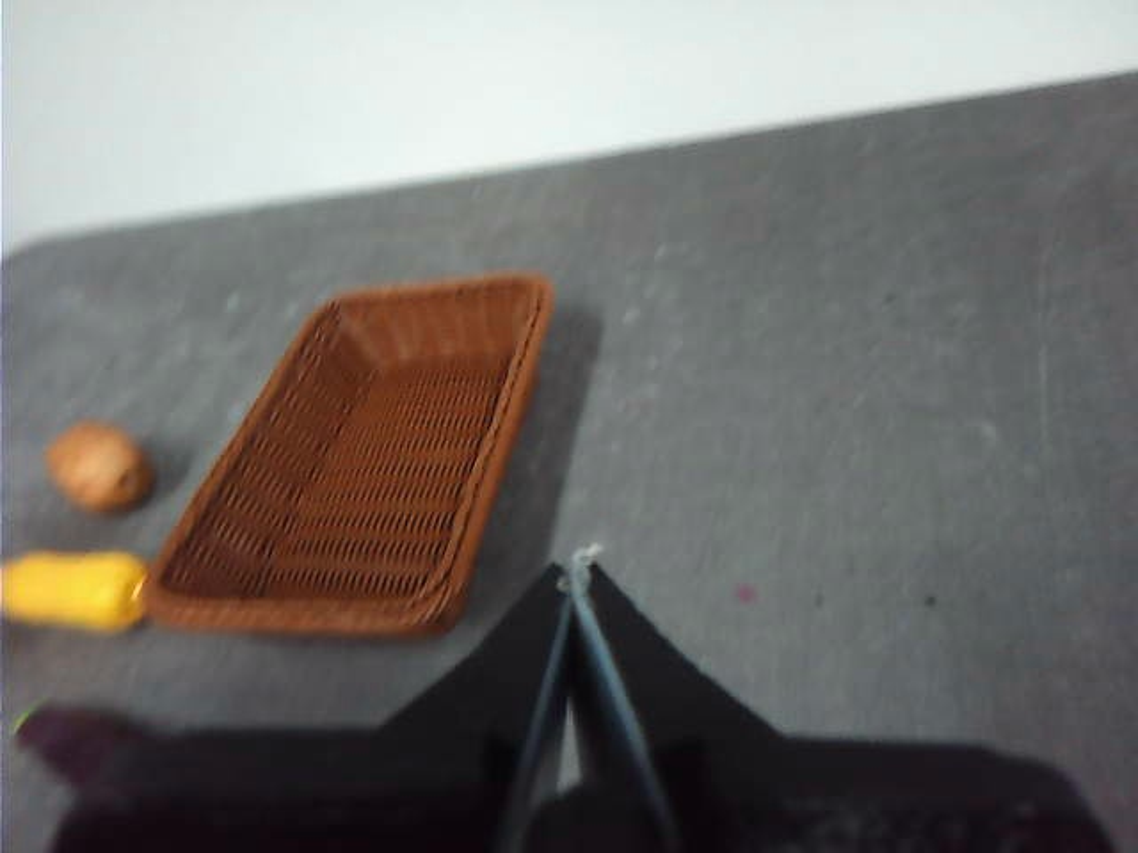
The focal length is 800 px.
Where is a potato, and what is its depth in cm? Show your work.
Location: (98, 466)
Endpoints: (66, 430), (135, 507)
Size in the image = √((135 - 66)² + (507 - 430)²) = 103 px
Actual size ≈ 7.2 cm
Depth = focal length · actual size / size in the image = 800 · 7.2 / 103 = 55.9 cm
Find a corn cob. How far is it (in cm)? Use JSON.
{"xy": [70, 592], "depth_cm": 49.1}
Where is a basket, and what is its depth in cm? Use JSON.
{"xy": [365, 462], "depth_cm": 55.4}
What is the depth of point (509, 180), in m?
0.801
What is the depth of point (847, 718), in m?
0.369
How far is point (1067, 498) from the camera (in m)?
0.418
